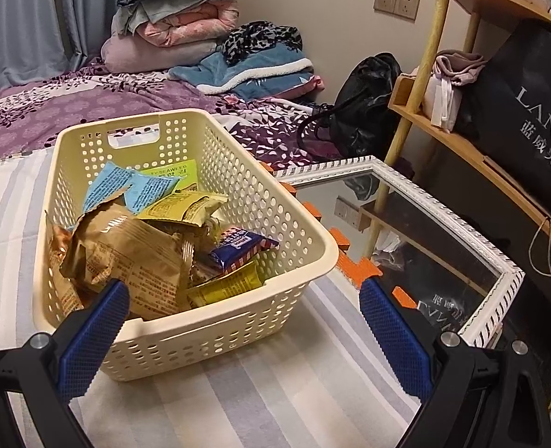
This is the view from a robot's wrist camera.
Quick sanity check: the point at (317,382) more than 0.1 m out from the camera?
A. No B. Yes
B
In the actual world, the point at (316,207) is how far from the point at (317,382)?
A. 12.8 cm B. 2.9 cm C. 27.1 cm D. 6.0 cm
C
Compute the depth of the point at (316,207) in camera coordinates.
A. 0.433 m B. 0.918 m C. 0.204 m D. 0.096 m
A
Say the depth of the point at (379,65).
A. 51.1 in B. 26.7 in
B
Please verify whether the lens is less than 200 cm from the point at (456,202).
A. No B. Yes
B
